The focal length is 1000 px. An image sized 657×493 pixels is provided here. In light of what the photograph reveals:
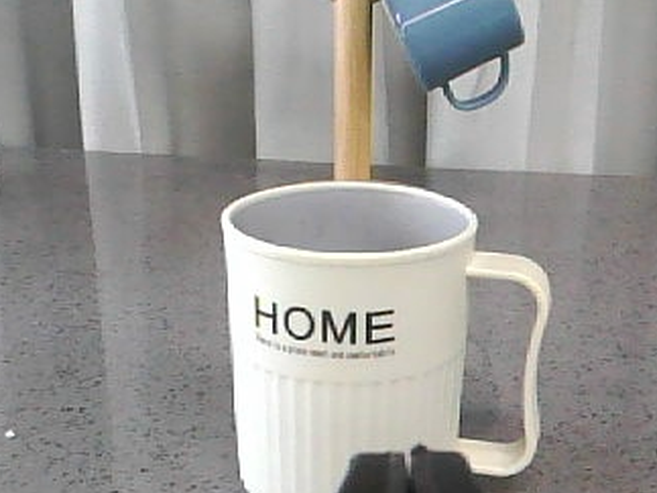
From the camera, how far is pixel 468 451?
13.57 inches

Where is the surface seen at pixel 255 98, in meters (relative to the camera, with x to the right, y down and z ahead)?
(-0.056, -0.113, 0.783)

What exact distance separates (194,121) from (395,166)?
165 mm

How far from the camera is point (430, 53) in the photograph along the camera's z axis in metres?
0.563

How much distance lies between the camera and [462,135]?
0.753 m

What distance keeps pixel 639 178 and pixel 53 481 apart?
0.511 metres

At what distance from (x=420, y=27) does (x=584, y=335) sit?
19.8cm

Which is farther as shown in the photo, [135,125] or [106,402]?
[135,125]

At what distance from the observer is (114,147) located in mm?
809

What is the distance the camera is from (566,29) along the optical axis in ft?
2.336

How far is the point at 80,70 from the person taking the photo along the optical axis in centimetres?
79.6

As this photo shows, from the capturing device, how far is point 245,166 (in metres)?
0.763

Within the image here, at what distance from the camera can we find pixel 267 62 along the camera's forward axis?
2.503 feet

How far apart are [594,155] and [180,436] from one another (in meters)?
0.462

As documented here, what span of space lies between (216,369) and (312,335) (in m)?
0.151

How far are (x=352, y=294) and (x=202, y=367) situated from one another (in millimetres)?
167

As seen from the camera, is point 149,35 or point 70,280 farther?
point 149,35

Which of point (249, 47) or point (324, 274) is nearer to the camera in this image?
point (324, 274)

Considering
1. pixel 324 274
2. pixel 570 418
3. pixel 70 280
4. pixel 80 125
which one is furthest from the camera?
pixel 80 125

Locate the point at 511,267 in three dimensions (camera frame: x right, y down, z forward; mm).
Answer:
(58, 7, 316)

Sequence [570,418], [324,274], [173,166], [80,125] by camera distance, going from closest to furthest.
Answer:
[324,274], [570,418], [173,166], [80,125]

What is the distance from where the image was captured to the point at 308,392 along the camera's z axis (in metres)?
0.307

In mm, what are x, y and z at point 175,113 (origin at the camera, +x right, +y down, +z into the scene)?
(-119, -104, 804)
